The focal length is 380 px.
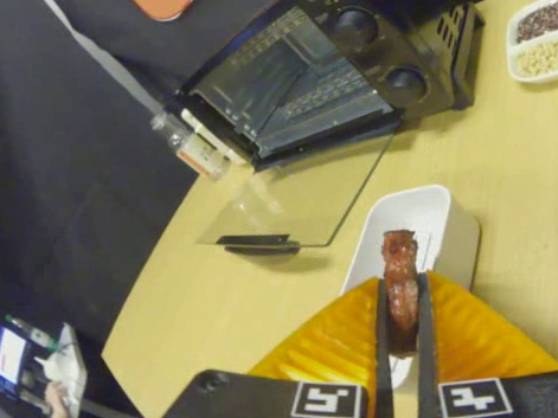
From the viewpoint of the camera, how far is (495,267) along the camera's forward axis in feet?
0.695

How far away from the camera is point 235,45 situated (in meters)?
0.368

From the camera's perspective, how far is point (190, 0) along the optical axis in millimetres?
752

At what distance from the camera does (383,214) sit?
26.4cm

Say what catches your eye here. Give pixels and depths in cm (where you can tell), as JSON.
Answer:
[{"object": "small white rectangular dish", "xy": [429, 223], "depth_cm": 25.2}, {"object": "black toaster oven", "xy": [334, 63]}]

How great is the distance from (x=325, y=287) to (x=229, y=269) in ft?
0.632

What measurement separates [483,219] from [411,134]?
165 millimetres

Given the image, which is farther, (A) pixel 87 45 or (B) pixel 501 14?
(A) pixel 87 45

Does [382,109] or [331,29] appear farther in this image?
[382,109]

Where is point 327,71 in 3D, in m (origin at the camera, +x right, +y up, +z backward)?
(0.066, 0.234, -0.533)

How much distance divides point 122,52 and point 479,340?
46.61 inches

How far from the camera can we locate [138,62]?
3.270 ft

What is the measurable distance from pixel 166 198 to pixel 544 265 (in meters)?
1.101

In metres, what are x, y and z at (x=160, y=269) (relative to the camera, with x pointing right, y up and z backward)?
(-0.241, -0.144, -0.724)

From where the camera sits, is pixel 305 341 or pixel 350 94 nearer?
pixel 305 341

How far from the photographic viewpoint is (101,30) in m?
0.953

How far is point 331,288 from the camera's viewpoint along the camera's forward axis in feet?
1.098

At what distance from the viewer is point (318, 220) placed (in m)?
0.412
